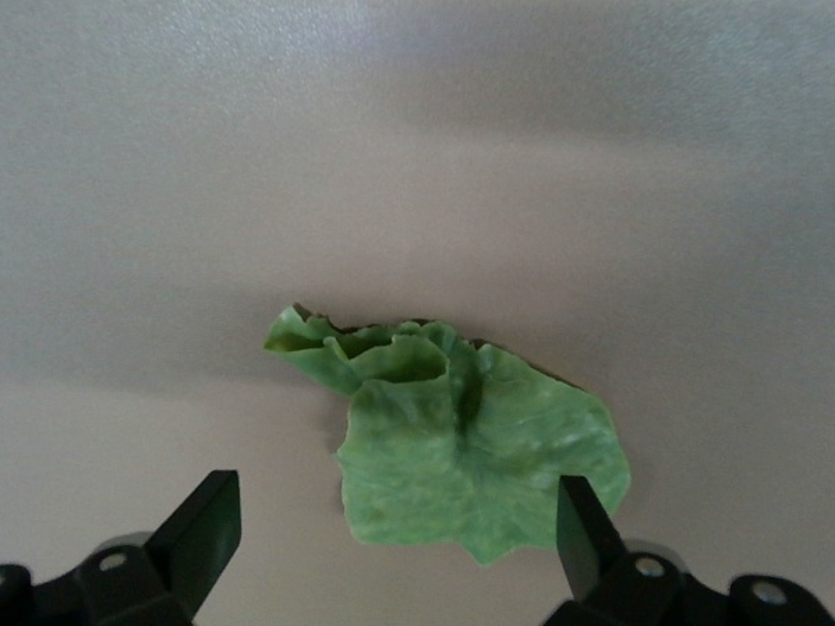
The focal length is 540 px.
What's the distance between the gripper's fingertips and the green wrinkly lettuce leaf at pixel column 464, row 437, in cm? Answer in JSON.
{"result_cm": 4.2}
